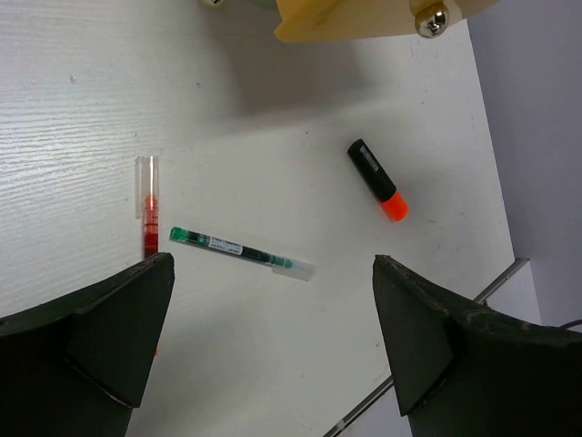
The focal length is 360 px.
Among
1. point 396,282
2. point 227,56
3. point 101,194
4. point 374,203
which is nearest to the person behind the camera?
point 396,282

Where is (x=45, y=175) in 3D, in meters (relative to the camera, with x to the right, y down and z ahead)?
(-0.149, -0.029, 0.222)

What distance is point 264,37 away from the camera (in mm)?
330

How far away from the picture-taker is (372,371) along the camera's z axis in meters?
0.390

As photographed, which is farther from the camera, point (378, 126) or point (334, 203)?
point (378, 126)

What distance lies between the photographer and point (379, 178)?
394mm

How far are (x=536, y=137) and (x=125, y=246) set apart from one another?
2.168 feet

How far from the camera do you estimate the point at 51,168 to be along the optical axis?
22.3 cm

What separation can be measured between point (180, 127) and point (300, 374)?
9.52 inches

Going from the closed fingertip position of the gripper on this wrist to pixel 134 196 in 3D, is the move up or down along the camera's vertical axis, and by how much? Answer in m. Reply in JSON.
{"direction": "up", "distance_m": 0.035}

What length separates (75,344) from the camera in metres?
0.082

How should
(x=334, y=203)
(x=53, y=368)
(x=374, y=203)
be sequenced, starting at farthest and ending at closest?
(x=374, y=203), (x=334, y=203), (x=53, y=368)

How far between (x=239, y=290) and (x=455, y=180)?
1.256ft

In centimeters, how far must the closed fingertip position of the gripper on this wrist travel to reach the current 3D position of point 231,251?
14.4

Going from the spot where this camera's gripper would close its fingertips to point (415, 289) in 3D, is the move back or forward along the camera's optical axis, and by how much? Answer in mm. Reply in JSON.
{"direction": "back", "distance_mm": 47}

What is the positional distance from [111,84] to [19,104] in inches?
2.26

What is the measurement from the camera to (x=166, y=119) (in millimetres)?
270

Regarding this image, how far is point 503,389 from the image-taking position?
0.199 feet

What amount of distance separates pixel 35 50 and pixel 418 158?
415 millimetres

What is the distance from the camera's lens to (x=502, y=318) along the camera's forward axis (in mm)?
79

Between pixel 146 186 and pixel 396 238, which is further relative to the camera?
pixel 396 238

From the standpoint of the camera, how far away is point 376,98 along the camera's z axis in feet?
1.390

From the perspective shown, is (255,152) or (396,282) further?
(255,152)

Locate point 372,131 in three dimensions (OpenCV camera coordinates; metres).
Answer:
(0.103, -0.105, 0.415)

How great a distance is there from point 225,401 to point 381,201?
0.857 ft

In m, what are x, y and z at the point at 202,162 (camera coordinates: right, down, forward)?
(-0.065, -0.047, 0.285)

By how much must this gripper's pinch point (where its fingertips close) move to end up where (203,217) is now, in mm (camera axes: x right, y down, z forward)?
(-59, -21, 133)
